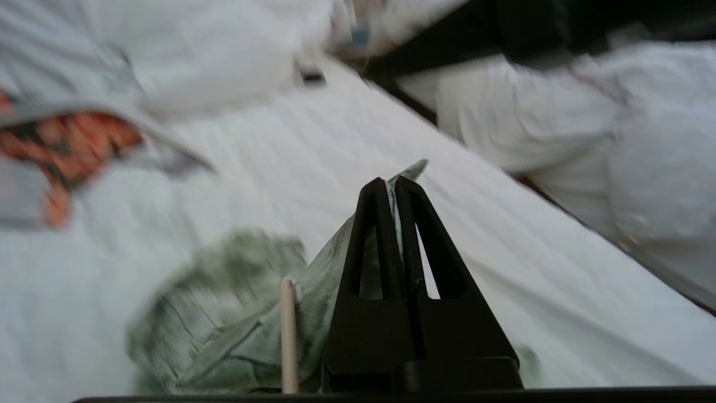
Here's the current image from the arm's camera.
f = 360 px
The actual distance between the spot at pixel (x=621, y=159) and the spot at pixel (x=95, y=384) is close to forty-four inches.
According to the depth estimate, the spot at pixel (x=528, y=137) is thirty-nine inches from the camera.
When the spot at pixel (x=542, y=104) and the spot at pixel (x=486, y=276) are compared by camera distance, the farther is the spot at pixel (x=542, y=104).
